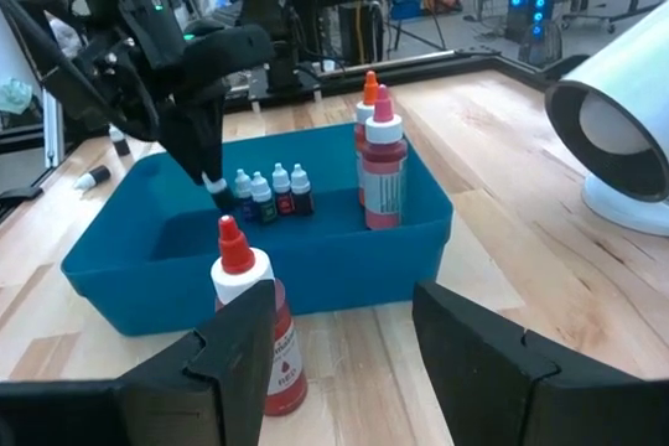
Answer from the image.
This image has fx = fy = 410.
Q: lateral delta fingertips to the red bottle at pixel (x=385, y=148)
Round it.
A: 5 cm right
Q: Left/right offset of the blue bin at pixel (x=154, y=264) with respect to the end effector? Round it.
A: 10 cm left
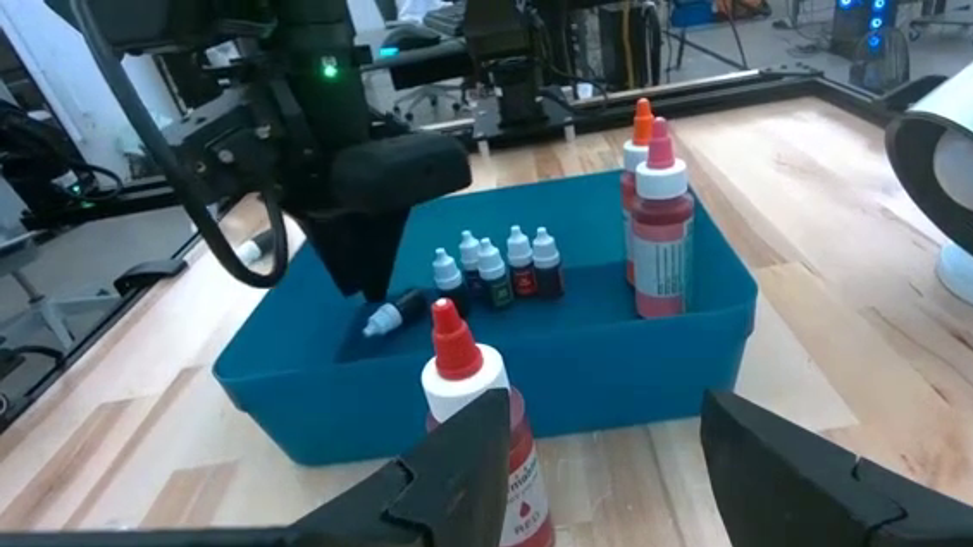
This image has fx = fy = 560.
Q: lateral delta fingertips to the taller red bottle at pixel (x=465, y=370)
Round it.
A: 4 cm left
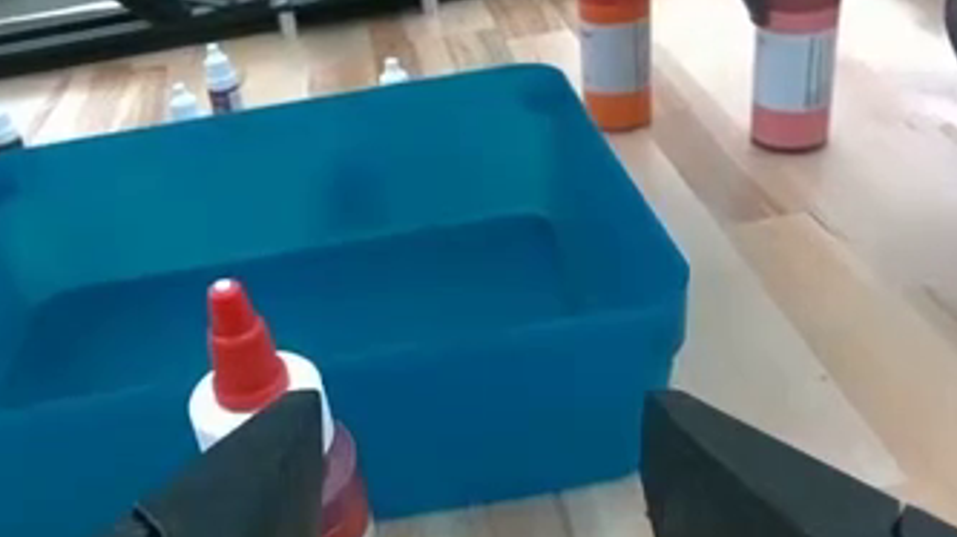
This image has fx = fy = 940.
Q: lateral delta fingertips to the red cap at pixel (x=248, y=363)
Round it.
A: 3 cm left
